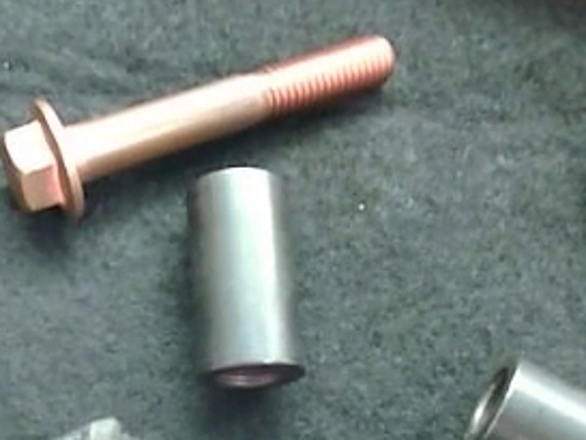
1. Along whichever side is longest, how long is the dark sleeve? I need it in m. Format: JSON
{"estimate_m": 0.036}
2. What's the dark sleeve's width? I need it in m. Format: JSON
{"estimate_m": 0.016}
3. Next, the distance between the copper bolt located at (192, 121) and the dark sleeve located at (245, 275). I need it in m. Format: JSON
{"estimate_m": 0.028}
4. If I'm looking through this camera, how far away is the dark sleeve? I need it in m. Format: JSON
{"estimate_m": 0.155}
5. What is the distance between the camera and the copper bolt? I need it in m. Format: JSON
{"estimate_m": 0.162}
